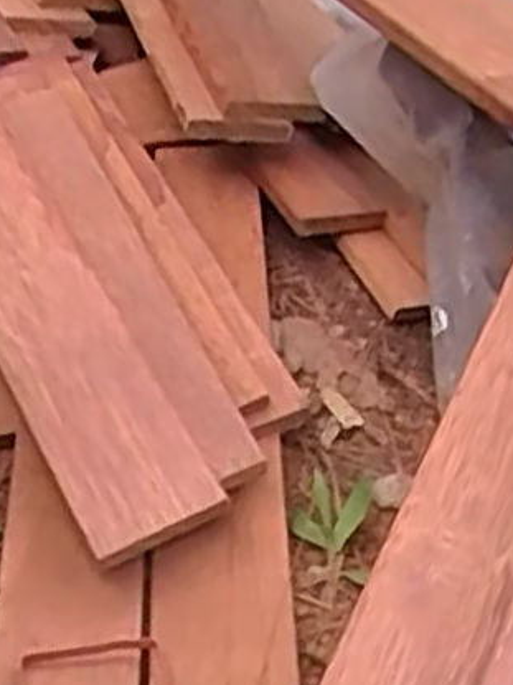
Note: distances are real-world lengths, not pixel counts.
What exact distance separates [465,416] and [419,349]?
0.750 feet

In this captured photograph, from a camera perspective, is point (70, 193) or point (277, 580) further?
point (70, 193)

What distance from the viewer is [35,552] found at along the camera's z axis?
54.4cm

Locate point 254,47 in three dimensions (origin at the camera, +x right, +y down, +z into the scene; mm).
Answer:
(-2, -186, 751)

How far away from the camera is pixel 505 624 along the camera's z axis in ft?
1.328

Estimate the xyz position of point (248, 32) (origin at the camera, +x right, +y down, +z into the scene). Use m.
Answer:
(-0.006, -0.198, 0.762)

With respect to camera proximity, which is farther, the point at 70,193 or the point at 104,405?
the point at 70,193

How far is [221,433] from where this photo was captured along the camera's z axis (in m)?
0.562

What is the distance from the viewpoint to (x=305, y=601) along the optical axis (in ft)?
1.857

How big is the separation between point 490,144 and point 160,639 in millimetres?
294

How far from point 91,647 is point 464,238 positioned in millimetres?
271

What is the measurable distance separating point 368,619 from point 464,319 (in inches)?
8.40

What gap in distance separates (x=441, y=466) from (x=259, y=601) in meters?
0.122

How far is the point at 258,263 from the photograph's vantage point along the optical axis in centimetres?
70.6

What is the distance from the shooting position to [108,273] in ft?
1.989

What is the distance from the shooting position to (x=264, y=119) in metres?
0.695

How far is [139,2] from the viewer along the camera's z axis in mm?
777

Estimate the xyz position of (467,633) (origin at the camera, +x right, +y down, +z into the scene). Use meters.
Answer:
(0.076, 0.105, 0.428)

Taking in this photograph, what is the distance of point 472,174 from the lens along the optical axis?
619 mm
